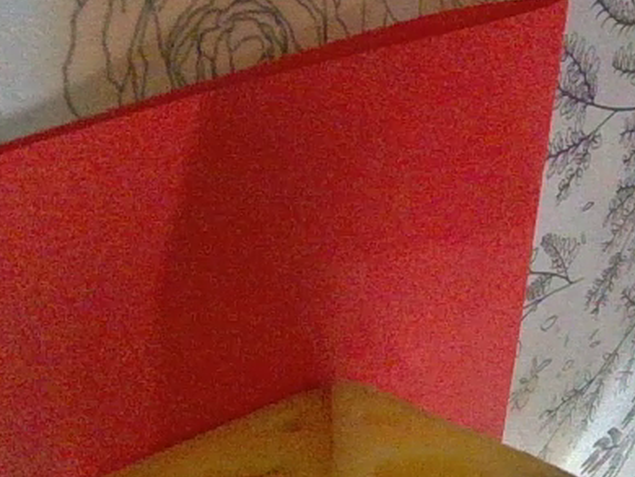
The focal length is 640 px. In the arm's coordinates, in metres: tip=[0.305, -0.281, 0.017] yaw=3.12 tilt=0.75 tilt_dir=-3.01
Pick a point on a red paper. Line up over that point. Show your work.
Red paper: pixel (26, 315)
Where the gripper would land: (326, 412)
Error right in the picture ≈ -0.038 m
Error up in the picture ≈ 0.034 m
Picture right, in the arm's axes = (cos(yaw), sin(yaw)) = (cos(3.12), sin(3.12)) = (-1.000, 0.022)
Picture up, in the arm's axes = (-sin(yaw), cos(yaw)) = (-0.022, -1.000)
Move = error right · picture right + error up · picture up = -0.038 · (-1.000, 0.022) + 0.034 · (-0.022, -1.000) = (0.037, -0.035) m
Target = tip + move = (0.305, -0.281) + (0.037, -0.035) = (0.342, -0.316) m
Length of the move = √(0.037² + (-0.035)²) = 0.051 m
Lined up already (within 0.02 m)? 0.051 ≥ 0.02, so no
